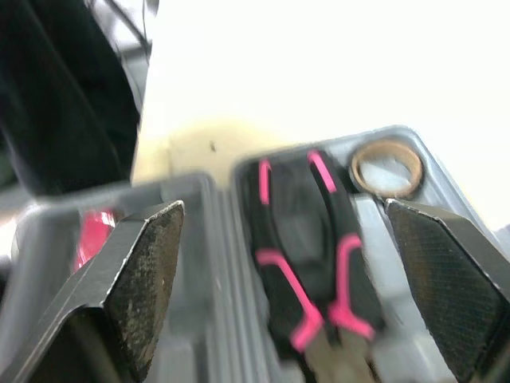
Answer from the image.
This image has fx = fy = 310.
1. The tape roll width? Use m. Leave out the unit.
0.039
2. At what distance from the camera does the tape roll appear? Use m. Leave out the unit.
0.182
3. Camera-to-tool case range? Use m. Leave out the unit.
0.139
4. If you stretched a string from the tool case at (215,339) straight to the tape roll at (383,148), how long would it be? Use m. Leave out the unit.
0.138
